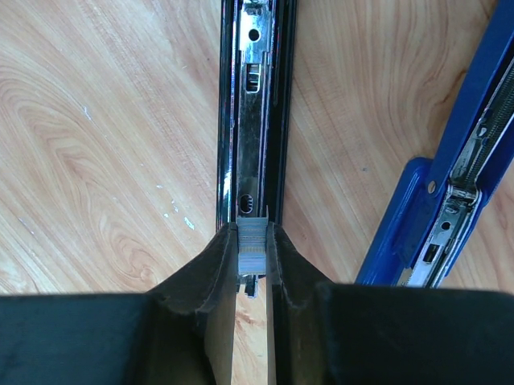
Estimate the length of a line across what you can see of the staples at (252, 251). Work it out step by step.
Actual size ~ 2.6 cm
Opposite edges: (252, 217), (252, 276)
Apparent size = 276 - 217 = 59 px
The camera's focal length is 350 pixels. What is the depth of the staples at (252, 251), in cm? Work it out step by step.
Depth = focal length * actual size / apparent size = 350 * 2.6 / 59 = 15.4 cm
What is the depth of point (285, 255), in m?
0.10
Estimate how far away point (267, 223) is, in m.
0.14
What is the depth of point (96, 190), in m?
0.20
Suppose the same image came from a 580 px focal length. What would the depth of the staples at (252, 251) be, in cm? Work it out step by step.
Depth = focal length * actual size / apparent size = 580 * 2.6 / 59 = 25.6 cm
